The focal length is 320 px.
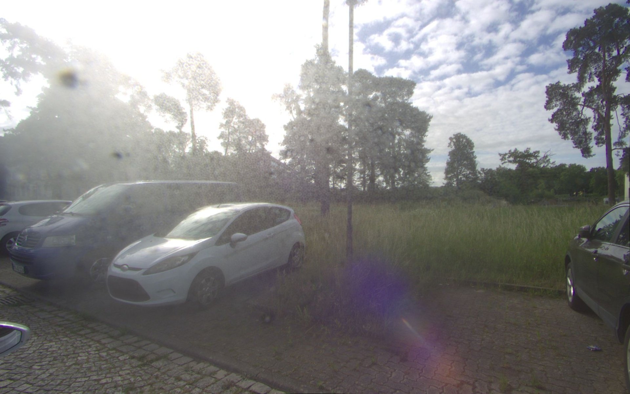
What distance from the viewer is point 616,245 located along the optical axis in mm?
3237

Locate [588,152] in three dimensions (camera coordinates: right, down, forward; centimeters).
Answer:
(3083, -547, 3632)

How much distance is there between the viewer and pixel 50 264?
17.1 feet

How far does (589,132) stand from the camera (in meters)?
36.8

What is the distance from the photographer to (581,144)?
36.8m

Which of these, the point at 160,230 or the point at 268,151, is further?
the point at 268,151

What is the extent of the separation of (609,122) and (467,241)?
130ft

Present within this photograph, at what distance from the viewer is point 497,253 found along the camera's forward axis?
638cm

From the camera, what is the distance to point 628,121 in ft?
113

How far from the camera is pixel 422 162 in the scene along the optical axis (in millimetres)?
45088

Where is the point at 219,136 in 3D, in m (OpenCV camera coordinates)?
(-20.62, -13.84, 69.20)

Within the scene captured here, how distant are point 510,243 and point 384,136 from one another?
40.7m

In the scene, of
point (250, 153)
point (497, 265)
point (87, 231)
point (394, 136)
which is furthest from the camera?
point (250, 153)

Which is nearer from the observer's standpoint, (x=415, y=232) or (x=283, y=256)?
(x=283, y=256)

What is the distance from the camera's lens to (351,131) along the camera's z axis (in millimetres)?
5500

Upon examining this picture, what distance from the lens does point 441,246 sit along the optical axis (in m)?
6.99

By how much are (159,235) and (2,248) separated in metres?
8.13

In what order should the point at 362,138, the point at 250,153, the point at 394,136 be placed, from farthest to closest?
the point at 250,153 > the point at 362,138 > the point at 394,136

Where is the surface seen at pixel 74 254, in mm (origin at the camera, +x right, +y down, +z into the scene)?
(-4035, 826, 5403)

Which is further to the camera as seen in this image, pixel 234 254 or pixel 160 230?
pixel 160 230

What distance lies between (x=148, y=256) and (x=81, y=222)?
6.70 ft

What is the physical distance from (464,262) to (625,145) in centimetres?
4111

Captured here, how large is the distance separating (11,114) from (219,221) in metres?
43.4
